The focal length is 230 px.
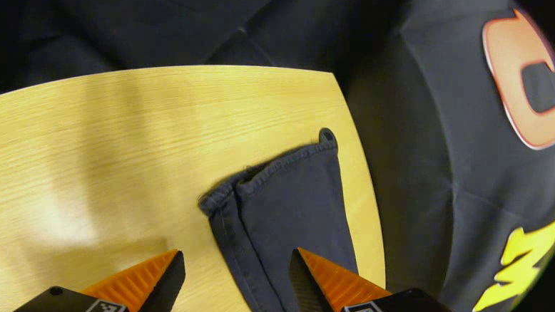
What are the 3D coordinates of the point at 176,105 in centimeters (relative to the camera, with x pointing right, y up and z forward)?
(-9.7, 5.8, 20.2)

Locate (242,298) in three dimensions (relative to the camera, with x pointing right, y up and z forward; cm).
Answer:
(-3.2, -17.4, 19.8)

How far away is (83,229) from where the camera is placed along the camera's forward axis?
11.9 centimetres

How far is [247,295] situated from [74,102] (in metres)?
0.274

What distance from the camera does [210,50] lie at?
0.534 meters

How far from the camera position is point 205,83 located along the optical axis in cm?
23.1

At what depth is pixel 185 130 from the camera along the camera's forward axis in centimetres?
20.3

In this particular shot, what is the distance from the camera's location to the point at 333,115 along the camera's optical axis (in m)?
0.405

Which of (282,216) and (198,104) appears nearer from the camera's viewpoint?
(198,104)

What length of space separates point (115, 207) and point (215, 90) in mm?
172

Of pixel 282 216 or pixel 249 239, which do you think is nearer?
pixel 249 239

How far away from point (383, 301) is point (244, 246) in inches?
6.58

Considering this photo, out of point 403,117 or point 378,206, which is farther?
point 378,206

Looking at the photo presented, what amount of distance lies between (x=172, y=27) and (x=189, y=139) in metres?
0.463

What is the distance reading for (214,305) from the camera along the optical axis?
0.574 ft

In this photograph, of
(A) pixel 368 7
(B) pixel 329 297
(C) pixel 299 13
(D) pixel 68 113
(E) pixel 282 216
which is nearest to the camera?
(B) pixel 329 297

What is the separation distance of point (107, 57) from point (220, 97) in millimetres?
591

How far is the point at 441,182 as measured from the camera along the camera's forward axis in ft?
1.120

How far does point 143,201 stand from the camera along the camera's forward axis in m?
0.161

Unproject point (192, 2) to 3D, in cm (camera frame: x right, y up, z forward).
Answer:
(-17.7, 41.2, 39.0)

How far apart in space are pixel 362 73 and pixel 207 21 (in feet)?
1.261

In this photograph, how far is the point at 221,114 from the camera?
23.7cm

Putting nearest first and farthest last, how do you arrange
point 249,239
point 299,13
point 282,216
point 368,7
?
point 249,239, point 282,216, point 368,7, point 299,13
